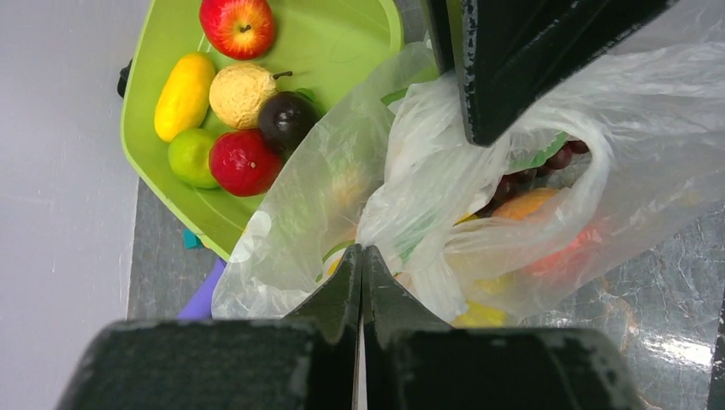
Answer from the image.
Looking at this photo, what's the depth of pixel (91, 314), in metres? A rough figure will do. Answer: I'd estimate 0.56 m.
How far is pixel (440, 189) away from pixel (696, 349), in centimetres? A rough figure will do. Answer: Straight line: 23 cm.
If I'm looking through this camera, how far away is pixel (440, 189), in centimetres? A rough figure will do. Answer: Pixel (440, 189) sits about 15 cm away.
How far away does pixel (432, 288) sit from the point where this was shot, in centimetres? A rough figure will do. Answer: Estimated at 17 cm.
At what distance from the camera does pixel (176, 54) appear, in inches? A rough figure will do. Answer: 18 in or so.
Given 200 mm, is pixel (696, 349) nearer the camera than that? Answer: no
